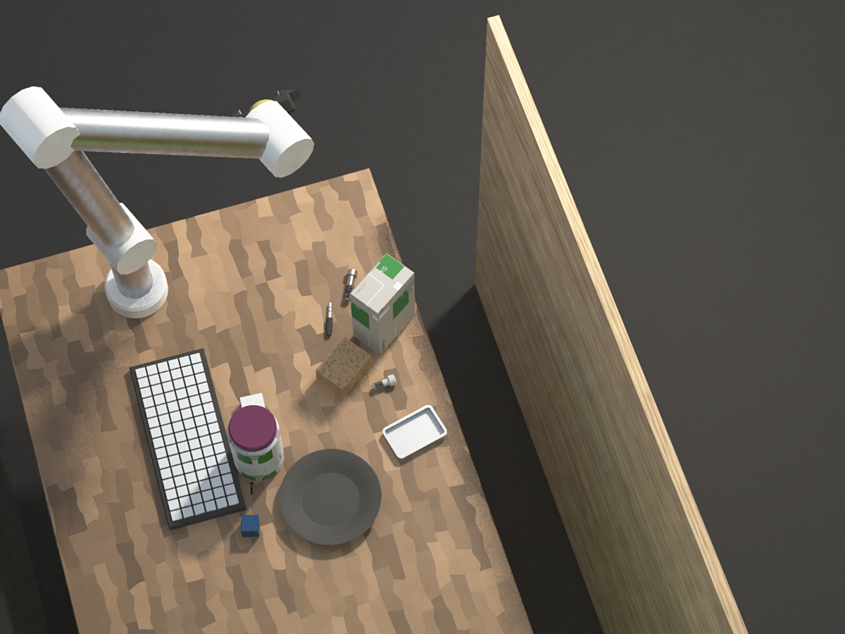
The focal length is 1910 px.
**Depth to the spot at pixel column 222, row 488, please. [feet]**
10.3

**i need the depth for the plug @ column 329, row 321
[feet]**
10.8

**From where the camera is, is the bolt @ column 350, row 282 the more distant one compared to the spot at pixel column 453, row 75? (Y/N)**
N

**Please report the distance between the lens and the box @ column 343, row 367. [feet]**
10.6

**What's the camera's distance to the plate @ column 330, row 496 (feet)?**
10.3

